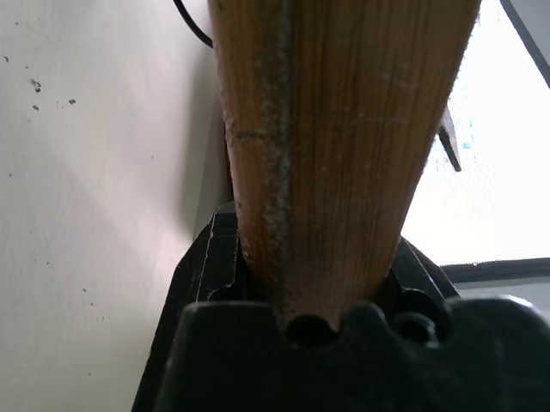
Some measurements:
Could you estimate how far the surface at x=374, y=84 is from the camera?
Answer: 2.1 in
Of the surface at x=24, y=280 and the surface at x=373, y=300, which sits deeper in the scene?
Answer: The surface at x=24, y=280
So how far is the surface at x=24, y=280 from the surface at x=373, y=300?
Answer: 6.0 in
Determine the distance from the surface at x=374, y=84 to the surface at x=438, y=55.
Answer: 0.5 in
